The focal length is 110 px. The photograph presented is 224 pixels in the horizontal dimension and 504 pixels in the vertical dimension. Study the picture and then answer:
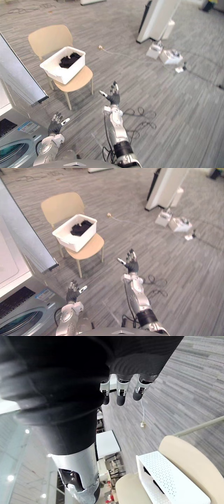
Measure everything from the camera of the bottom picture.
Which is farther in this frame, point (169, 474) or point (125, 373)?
point (169, 474)

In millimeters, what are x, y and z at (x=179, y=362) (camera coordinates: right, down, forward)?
(540, -473, 812)

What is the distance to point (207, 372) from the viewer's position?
0.65 meters

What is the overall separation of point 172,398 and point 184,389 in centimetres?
15.4

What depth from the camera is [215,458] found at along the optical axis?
28.99 inches

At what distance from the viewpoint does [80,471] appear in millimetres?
70

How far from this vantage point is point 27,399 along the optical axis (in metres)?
0.05

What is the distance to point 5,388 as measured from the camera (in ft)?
0.15

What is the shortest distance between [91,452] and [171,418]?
1180 millimetres

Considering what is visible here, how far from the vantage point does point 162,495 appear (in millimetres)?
650

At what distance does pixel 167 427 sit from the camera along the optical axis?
1159mm

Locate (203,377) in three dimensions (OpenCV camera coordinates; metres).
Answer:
(0.617, -0.301, 0.680)

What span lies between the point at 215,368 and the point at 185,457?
0.56m

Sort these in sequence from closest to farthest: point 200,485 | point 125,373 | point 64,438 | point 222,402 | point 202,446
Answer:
point 64,438
point 125,373
point 200,485
point 222,402
point 202,446

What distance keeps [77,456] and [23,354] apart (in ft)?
0.18

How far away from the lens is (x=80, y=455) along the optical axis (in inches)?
2.60

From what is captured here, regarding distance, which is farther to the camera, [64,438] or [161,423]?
[161,423]

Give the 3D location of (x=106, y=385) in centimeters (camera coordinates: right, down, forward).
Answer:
(-0.4, -5.3, 14.4)

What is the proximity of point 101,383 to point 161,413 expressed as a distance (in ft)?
3.96

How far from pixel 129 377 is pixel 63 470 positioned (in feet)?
0.36

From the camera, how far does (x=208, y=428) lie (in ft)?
2.41

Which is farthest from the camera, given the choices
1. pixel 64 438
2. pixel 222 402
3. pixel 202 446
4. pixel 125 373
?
pixel 202 446

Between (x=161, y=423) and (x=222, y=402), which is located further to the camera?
(x=161, y=423)
